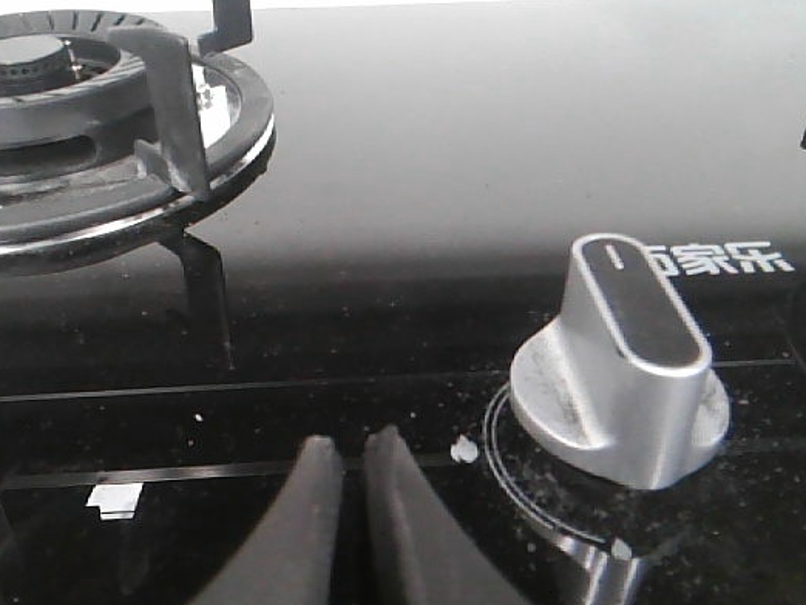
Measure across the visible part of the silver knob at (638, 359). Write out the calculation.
Physical span ≈ 3.6 cm
Endpoints: (582, 468), (674, 291)
Span in the image = √((674 − 582)² + (468 − 291)²) = 199 px
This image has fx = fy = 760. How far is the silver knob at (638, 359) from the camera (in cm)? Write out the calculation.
Distance = focal length × physical span / span in the image = 760 × 3.6 / 199 = 13.7 cm
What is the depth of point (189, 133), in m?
0.225
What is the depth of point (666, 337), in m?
0.129
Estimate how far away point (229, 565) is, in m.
0.076
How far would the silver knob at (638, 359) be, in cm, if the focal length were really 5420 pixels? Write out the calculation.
Distance = focal length × physical span / span in the image = 5420 × 3.6 / 199 = 98.1 cm
